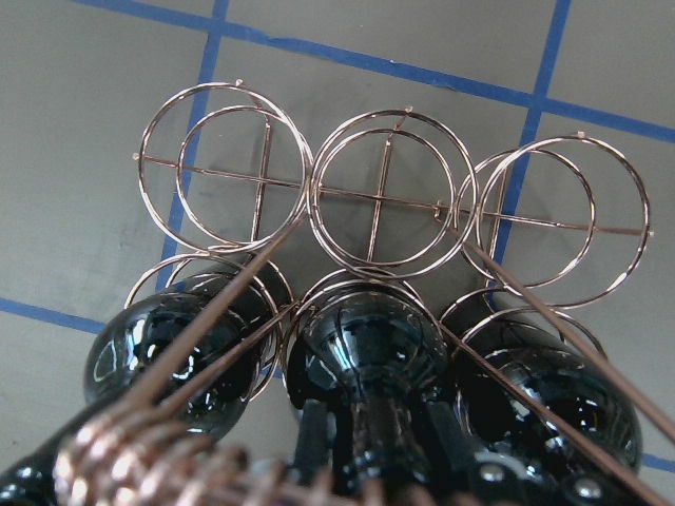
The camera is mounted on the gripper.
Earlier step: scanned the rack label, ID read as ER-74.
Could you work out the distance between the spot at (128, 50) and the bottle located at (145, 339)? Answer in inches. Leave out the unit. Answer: 9.7
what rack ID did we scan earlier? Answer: The rack ID was ER-74.
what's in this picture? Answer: A copper-coloured wire rack with two rows of rings, the nearer ones holding dark glossy bottles, on a grey surface marked with blue lines.
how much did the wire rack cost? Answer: Can't tell from the photo.
